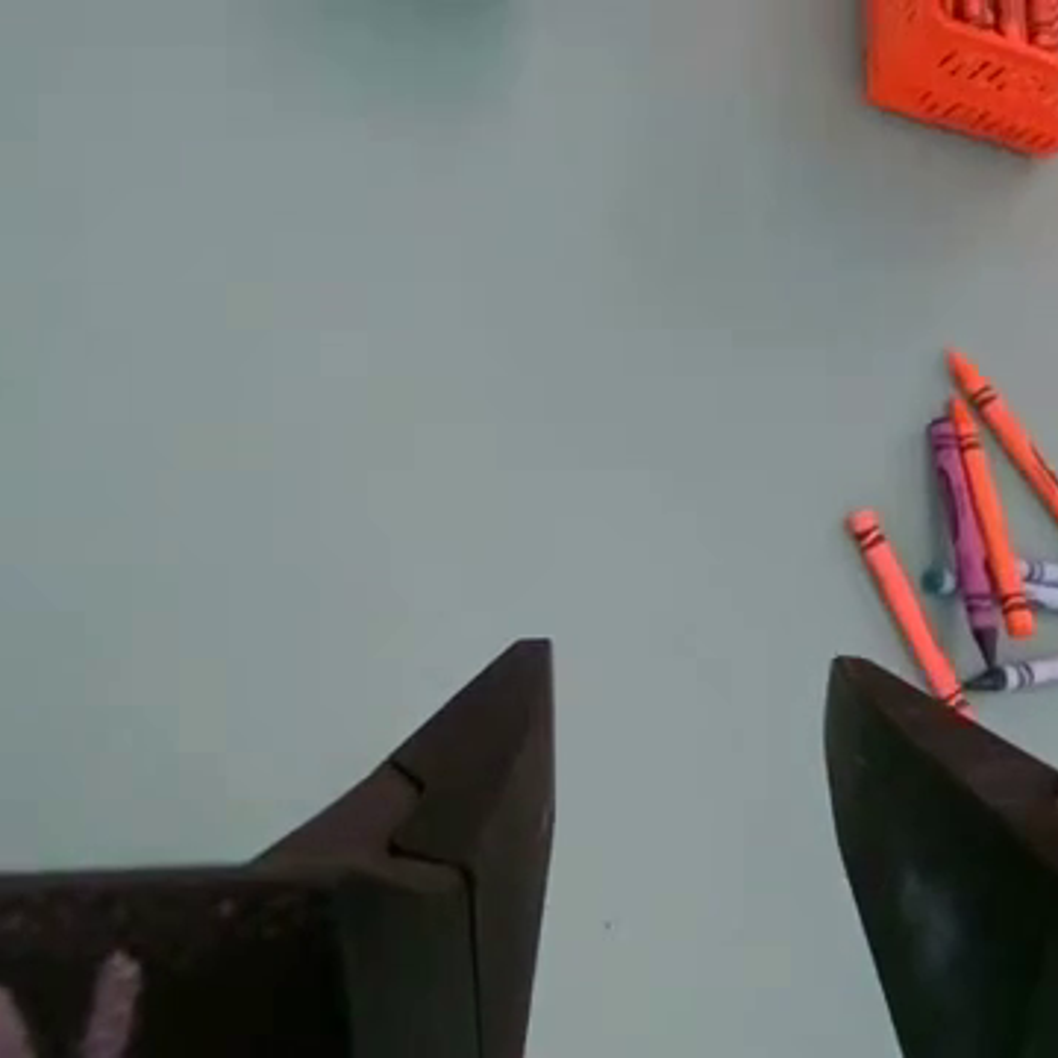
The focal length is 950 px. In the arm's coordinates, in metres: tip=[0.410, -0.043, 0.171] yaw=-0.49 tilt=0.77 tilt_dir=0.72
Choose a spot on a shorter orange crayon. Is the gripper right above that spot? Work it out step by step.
Shorter orange crayon: pixel (868, 530)
Going straight down, the gripper lands at: (449, 800)
Error right in the picture ≈ 0.137 m
Error up in the picture ≈ 0.094 m
Picture right, in the arm's axes = (cos(yaw), sin(yaw)) = (cos(-0.49), sin(-0.49)) = (0.882, -0.471)
Picture up, in the arm's axes = (-sin(yaw), cos(yaw)) = (0.471, 0.882)
Move = error right × picture right + error up × picture up = 0.137 × (0.882, -0.471) + 0.094 × (0.471, 0.882) = (0.165, 0.018) m
New position = tip + move = (0.410, -0.043) + (0.165, 0.018) = (0.575, -0.025) m
Distance to move = √(0.165² + 0.018²) = 0.166 m
Lined up (within 0.02 m)? 0.166 ≥ 0.02, so no
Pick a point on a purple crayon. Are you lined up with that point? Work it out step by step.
Purple crayon: pixel (944, 445)
Going straight down, the gripper lands at: (449, 800)
Error right in the picture ≈ 0.170 m
Error up in the picture ≈ 0.129 m
Picture right, in the arm's axes = (cos(yaw), sin(yaw)) = (cos(-0.49), sin(-0.49)) = (0.882, -0.471)
Picture up, in the arm's axes = (-sin(yaw), cos(yaw)) = (0.471, 0.882)
Move = error right × picture right + error up × picture up = 0.170 × (0.882, -0.471) + 0.129 × (0.471, 0.882) = (0.211, 0.034) m
New position = tip + move = (0.410, -0.043) + (0.211, 0.034) = (0.621, -0.009) m
Distance to move = √(0.211² + 0.034²) = 0.214 m
Lined up (within 0.02 m)? 0.214 ≥ 0.02, so no
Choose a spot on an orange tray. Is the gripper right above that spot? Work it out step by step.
Orange tray: pixel (1018, 72)
Going straight down, the gripper lands at: (449, 800)
Error right in the picture ≈ 0.190 m
Error up in the picture ≈ 0.269 m
Picture right, in the arm's axes = (cos(yaw), sin(yaw)) = (cos(-0.49), sin(-0.49)) = (0.882, -0.471)
Picture up, in the arm's axes = (-sin(yaw), cos(yaw)) = (0.471, 0.882)
Move = error right × picture right + error up × picture up = 0.190 × (0.882, -0.471) + 0.269 × (0.471, 0.882) = (0.294, 0.148) m
New position = tip + move = (0.410, -0.043) + (0.294, 0.148) = (0.704, 0.105) m
Distance to move = √(0.294² + 0.148²) = 0.329 m
Lined up (within 0.02 m)? 0.329 ≥ 0.02, so no
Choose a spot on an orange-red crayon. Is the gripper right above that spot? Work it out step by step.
Orange-red crayon: pixel (971, 383)
Going straight down, the gripper lands at: (449, 800)
Error right in the picture ≈ 0.186 m
Error up in the picture ≈ 0.157 m
Picture right, in the arm's axes = (cos(yaw), sin(yaw)) = (cos(-0.49), sin(-0.49)) = (0.882, -0.471)
Picture up, in the arm's axes = (-sin(yaw), cos(yaw)) = (0.471, 0.882)
Move = error right × picture right + error up × picture up = 0.186 × (0.882, -0.471) + 0.157 × (0.471, 0.882) = (0.238, 0.051) m
New position = tip + move = (0.410, -0.043) + (0.238, 0.051) = (0.648, 0.008) m
Distance to move = √(0.238² + 0.051²) = 0.243 m
Lined up (within 0.02 m)? 0.243 ≥ 0.02, so no
